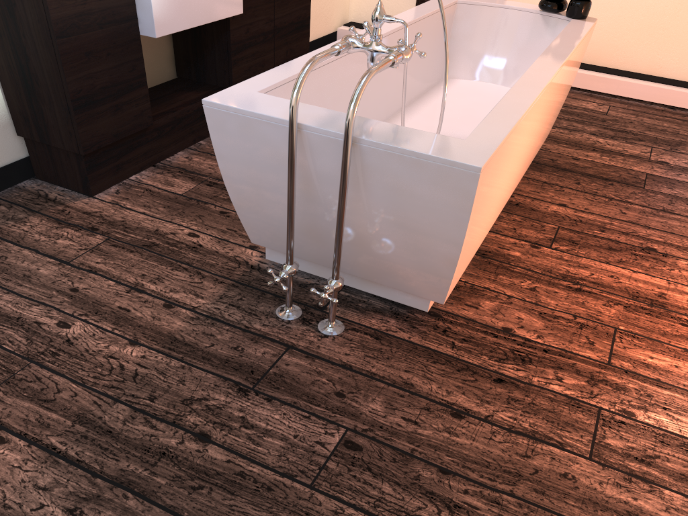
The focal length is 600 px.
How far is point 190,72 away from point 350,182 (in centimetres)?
197

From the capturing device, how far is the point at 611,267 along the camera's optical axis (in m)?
2.33

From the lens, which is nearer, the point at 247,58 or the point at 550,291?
the point at 550,291

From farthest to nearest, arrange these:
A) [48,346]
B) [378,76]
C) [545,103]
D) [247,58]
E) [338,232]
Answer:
[247,58]
[378,76]
[545,103]
[48,346]
[338,232]

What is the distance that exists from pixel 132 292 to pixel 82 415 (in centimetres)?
53

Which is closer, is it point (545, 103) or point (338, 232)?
point (338, 232)

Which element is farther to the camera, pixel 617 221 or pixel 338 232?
pixel 617 221

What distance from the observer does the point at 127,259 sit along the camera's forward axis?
2.16m

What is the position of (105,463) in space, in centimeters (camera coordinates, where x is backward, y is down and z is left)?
(-147, 45, 59)

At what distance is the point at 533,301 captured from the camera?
2121mm

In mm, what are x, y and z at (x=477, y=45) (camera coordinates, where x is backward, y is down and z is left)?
(-3186, -1266, -714)

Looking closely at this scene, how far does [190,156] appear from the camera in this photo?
9.54ft

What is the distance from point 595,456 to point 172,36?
9.18 feet

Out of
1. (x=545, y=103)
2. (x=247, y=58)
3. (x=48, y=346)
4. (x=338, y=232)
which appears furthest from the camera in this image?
(x=247, y=58)

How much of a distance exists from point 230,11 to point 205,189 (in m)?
0.86

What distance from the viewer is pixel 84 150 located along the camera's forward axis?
7.73 feet

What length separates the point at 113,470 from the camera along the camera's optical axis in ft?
4.78

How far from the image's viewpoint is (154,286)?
80.4 inches

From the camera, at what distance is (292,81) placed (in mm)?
1891

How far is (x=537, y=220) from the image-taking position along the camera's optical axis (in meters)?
2.61

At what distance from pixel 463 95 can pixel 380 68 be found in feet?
5.47

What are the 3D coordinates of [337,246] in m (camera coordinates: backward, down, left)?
(-1.69, -0.10, 0.02)

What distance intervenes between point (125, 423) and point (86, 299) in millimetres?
570
